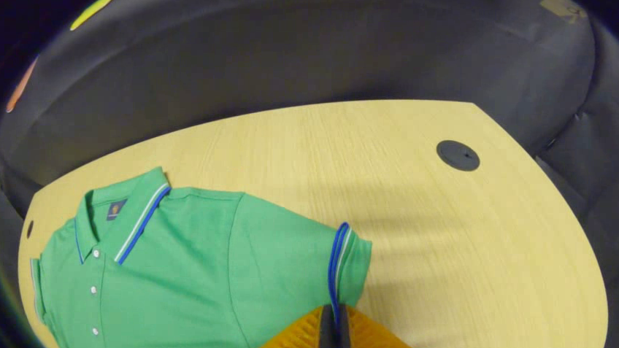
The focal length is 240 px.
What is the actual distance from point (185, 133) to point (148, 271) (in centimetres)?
22.9

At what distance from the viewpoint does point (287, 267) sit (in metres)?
0.153

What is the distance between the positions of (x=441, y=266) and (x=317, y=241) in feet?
0.315

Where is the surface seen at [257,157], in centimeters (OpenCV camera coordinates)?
(-5.6, -2.1, 24.6)

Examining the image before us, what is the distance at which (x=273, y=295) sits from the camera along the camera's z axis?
0.456 ft

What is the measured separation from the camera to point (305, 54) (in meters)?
0.268

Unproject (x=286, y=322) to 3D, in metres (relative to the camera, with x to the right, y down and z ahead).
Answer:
(-0.018, 0.109, 0.125)

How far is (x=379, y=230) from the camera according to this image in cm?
16.6

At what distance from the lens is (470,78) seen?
29.3 cm

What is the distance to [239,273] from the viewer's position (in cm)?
15.1

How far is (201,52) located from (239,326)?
1.083 feet

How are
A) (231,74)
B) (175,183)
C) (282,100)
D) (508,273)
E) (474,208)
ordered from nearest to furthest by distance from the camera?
(508,273) < (474,208) < (175,183) < (231,74) < (282,100)

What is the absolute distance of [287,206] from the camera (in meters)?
0.193

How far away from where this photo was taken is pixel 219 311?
129mm

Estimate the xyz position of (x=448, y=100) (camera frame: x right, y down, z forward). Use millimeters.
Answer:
(233, -156, 337)

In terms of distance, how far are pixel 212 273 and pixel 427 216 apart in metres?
0.179

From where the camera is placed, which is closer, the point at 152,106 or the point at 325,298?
the point at 325,298

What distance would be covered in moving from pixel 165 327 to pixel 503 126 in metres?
0.616

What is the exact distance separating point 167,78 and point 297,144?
0.725 feet

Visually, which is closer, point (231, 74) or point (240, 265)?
point (240, 265)

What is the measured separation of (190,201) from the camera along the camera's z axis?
8.10 inches

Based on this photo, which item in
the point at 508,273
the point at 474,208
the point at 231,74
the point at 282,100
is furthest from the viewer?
the point at 282,100
